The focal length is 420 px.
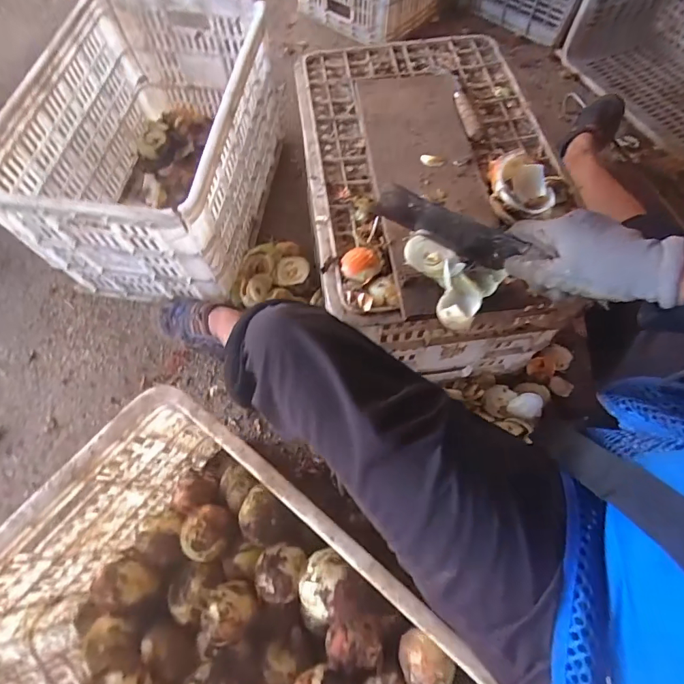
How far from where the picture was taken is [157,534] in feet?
1.897

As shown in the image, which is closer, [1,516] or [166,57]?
[1,516]

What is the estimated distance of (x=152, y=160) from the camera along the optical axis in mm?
881

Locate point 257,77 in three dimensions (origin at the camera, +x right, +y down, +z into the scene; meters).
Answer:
(-0.148, -0.467, 0.700)

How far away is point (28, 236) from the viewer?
0.626m

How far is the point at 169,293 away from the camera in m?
0.747

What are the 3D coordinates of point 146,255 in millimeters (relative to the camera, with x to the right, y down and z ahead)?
(-302, -135, 632)

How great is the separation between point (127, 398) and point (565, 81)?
3.883 ft

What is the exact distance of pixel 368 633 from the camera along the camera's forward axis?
1.660 ft

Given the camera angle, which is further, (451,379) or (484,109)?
(451,379)

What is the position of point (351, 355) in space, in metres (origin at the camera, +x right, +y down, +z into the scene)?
(0.007, 0.009, 0.332)

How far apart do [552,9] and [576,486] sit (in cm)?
122.1

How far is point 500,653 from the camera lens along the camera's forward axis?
0.307 meters

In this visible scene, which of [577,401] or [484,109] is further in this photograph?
[577,401]

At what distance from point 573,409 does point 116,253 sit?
77.2cm

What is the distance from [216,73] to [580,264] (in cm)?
82.8

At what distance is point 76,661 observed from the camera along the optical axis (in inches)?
21.53

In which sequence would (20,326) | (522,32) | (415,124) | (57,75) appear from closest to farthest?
(415,124), (57,75), (20,326), (522,32)

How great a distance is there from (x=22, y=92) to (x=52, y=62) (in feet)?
0.285

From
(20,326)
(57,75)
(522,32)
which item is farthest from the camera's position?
(522,32)

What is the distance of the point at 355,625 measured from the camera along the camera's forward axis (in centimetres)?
50.7

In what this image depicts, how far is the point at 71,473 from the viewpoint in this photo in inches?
16.29

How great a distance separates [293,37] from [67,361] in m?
1.057
